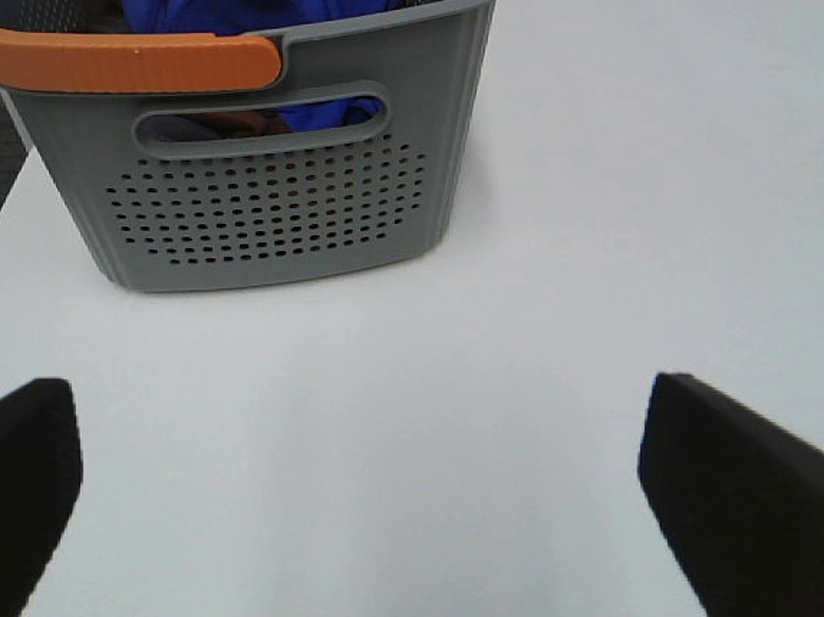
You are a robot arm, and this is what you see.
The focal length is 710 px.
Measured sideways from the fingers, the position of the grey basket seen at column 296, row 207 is 3.2 cm to the left.
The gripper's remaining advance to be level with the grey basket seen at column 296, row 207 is 26.8 cm.
